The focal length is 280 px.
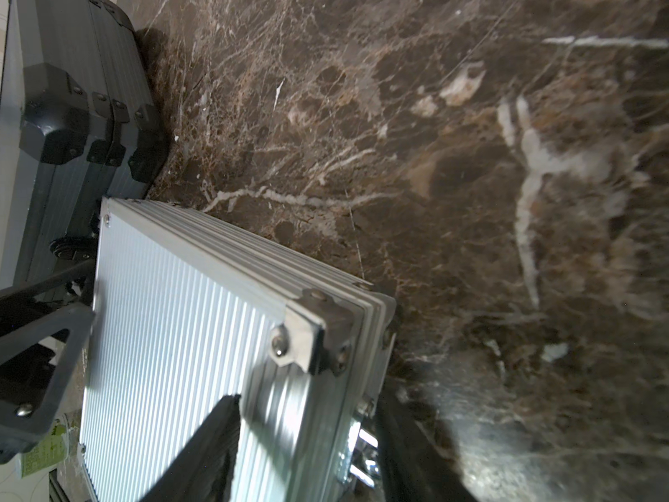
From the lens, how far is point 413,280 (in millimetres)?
129

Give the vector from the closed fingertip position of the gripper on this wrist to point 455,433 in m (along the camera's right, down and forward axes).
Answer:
(0.057, 0.018, 0.024)

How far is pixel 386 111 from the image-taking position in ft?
0.451

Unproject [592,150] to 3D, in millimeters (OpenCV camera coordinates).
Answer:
(82, -30, 99)

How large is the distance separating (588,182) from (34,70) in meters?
0.330

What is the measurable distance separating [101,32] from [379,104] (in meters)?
0.306

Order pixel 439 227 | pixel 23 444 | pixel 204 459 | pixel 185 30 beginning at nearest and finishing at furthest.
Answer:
pixel 204 459 → pixel 439 227 → pixel 23 444 → pixel 185 30

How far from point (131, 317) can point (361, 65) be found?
0.584 feet

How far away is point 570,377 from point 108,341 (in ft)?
0.771

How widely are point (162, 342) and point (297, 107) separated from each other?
0.466ft

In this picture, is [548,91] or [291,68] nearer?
[548,91]

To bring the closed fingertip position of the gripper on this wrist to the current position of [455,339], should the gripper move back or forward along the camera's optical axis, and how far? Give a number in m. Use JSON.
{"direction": "forward", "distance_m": 0.024}

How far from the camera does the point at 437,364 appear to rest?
0.123 m

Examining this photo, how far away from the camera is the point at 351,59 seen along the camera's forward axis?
0.148m

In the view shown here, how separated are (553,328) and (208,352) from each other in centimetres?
12.3

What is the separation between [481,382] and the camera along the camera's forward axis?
0.375 feet

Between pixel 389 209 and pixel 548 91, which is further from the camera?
pixel 389 209

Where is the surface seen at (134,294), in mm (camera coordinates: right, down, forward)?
(-112, 22, 146)

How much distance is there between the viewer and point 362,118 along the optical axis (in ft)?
0.474

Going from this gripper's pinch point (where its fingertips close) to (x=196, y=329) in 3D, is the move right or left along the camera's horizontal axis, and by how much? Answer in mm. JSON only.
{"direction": "left", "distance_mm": 47}

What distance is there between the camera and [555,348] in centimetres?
10.3

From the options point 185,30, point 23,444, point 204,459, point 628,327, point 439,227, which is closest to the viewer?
point 204,459

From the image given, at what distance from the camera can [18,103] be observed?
195mm

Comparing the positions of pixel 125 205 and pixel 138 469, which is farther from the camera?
pixel 125 205

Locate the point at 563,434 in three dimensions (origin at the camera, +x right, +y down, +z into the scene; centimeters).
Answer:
(7.5, 5.7, 10.2)

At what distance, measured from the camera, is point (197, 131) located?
232 millimetres

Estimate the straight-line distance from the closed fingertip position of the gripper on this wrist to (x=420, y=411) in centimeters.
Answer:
5.8
